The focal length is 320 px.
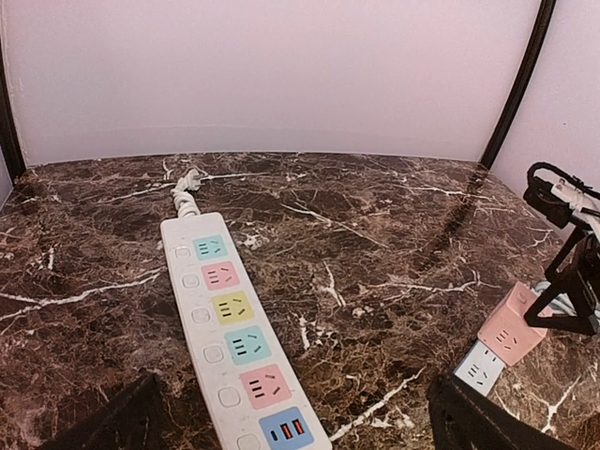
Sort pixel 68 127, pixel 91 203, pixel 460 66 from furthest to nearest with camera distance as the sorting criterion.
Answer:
pixel 460 66
pixel 68 127
pixel 91 203

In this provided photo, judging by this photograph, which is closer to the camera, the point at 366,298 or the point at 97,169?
the point at 366,298

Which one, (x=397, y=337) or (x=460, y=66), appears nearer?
(x=397, y=337)

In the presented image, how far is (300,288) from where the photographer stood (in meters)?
0.366

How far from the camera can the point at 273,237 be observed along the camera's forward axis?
0.424m

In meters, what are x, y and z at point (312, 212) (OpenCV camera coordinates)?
(0.031, -0.021, 0.482)

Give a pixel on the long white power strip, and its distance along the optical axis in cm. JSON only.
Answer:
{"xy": [234, 348], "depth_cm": 26.1}

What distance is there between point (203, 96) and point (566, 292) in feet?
1.926

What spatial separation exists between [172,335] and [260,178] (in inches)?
12.25

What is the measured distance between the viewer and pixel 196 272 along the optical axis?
0.319 m

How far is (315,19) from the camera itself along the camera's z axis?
48.9 cm

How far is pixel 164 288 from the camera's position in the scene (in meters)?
0.330

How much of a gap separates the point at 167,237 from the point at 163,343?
12.3 centimetres

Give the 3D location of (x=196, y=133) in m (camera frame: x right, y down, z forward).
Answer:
(-0.180, -0.174, 0.572)

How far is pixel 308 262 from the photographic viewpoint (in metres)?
0.400

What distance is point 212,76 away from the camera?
1.676ft

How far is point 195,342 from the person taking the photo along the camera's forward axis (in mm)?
258

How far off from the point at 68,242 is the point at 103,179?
0.487 feet
